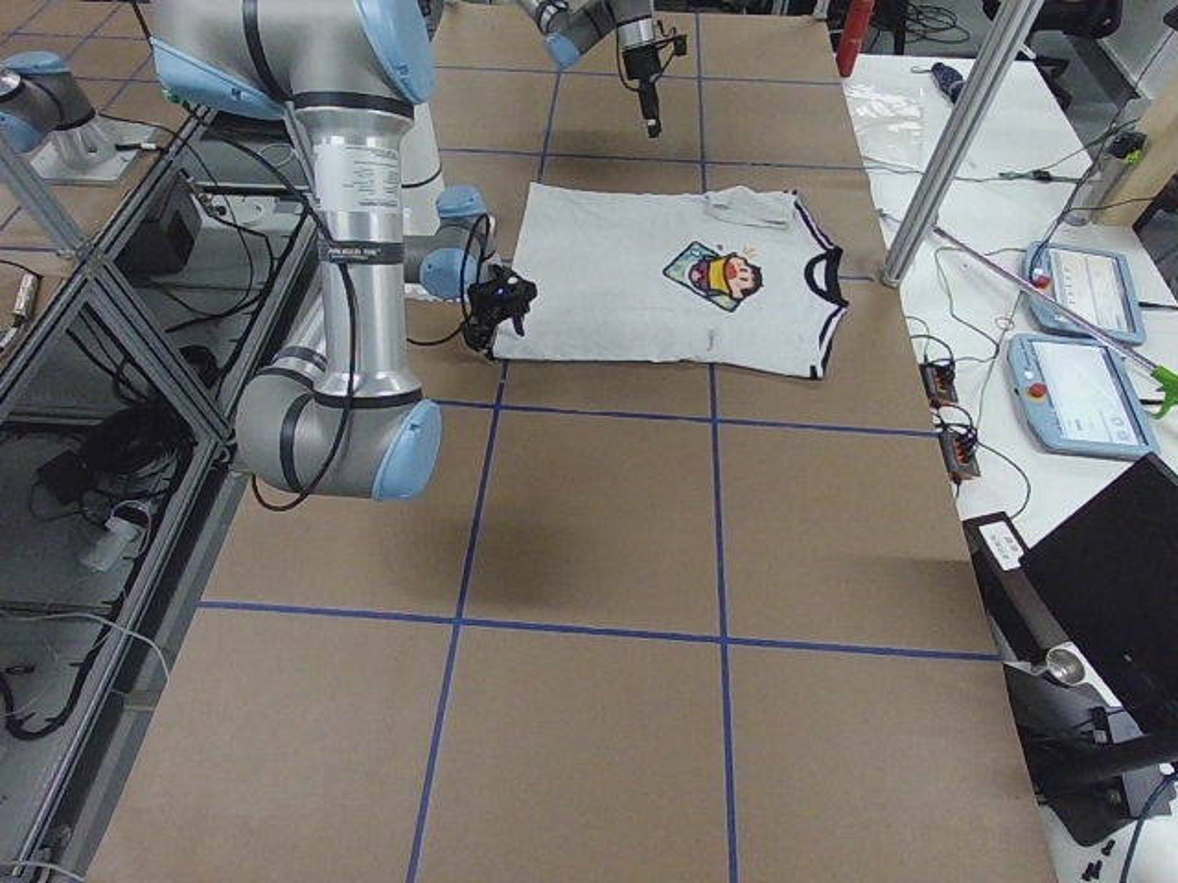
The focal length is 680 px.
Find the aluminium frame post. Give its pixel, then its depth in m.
(978, 111), 1.117 m
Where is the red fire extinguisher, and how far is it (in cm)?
(854, 26), 202.2 cm
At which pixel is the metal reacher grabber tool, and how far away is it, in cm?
(1166, 379), 132.6 cm
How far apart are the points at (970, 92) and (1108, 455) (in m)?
0.733
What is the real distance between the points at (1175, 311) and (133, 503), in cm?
269.2
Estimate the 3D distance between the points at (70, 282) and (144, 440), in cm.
63.5
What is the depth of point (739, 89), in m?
1.892
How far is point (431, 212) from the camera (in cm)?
133.6
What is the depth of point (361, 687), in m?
0.967
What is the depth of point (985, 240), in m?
1.691
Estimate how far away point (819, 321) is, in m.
1.377
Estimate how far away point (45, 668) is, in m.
1.700
